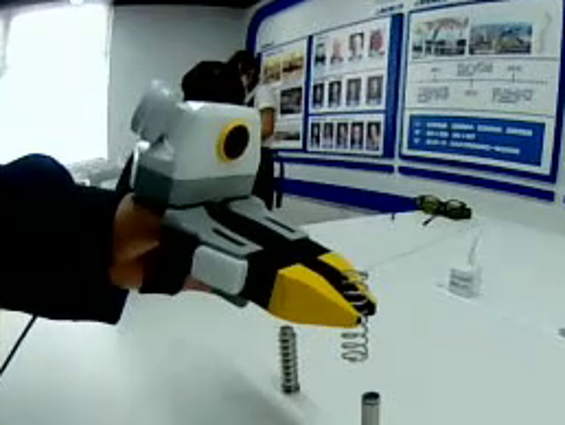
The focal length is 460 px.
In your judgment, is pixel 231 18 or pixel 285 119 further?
pixel 231 18

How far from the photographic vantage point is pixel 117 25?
421.9 centimetres

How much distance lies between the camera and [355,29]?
133.28 inches

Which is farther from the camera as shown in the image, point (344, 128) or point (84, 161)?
point (84, 161)

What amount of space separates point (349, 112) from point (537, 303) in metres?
3.088

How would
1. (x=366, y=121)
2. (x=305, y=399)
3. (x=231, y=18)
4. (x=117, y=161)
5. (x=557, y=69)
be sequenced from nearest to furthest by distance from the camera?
1. (x=305, y=399)
2. (x=557, y=69)
3. (x=366, y=121)
4. (x=117, y=161)
5. (x=231, y=18)

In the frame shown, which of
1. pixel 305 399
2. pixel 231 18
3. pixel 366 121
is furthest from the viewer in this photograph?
pixel 231 18

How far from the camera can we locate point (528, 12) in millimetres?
2130

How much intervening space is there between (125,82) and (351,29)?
7.416ft

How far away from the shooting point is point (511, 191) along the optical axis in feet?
7.656

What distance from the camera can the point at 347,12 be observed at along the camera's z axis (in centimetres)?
347.5

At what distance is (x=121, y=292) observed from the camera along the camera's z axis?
33.4cm

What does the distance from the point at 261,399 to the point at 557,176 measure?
224.7 centimetres

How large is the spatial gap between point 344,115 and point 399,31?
32.09 inches

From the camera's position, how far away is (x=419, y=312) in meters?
0.527

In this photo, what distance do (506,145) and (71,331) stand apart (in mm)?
2391

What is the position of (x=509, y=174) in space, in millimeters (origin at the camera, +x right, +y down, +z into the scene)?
(1214, -265, 2339)

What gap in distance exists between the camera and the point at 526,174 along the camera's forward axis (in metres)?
2.242

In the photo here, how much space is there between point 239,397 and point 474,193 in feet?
8.195

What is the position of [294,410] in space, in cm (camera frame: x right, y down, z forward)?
(0.6, 15.4, 33.8)

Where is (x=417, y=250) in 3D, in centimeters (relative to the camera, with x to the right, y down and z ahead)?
(24.5, 6.7, 82.0)

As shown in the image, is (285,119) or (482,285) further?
(285,119)

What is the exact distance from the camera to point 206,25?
4.724 m
